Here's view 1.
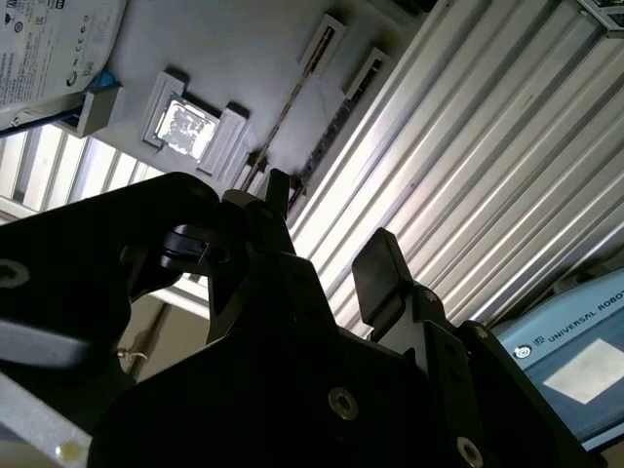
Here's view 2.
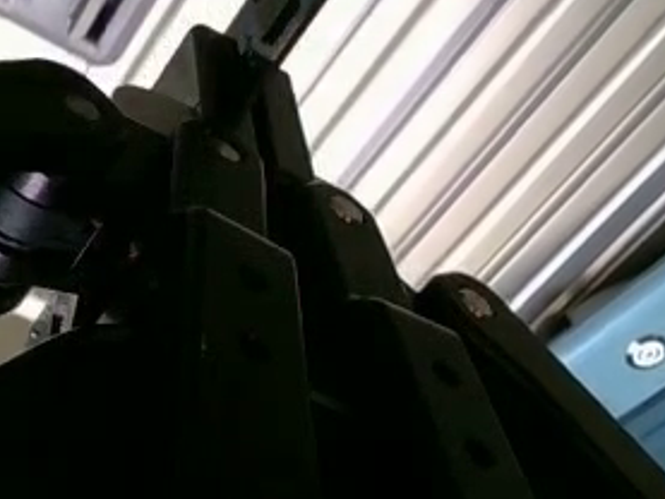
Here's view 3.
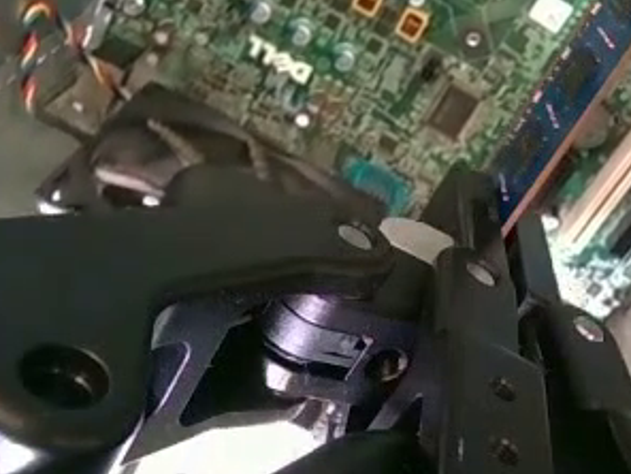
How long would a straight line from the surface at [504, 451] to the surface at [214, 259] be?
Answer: 1.5 in
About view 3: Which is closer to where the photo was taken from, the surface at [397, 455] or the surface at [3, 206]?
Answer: the surface at [397, 455]
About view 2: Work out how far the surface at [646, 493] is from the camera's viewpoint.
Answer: 4.0 in
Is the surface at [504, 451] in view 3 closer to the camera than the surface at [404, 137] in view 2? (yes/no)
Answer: yes
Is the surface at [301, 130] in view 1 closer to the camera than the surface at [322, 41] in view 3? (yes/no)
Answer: yes
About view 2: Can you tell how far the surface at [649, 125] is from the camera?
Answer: 15.6 in
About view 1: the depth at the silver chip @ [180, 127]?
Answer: 10.7 in
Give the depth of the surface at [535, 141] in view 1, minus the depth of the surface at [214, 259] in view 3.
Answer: 7.9 in
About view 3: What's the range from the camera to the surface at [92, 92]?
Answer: 12.1 in
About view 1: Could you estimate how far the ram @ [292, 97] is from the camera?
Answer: 10.8 in
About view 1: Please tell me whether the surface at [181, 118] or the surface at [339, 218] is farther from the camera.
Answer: the surface at [339, 218]
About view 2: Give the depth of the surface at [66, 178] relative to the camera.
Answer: 4.0 in
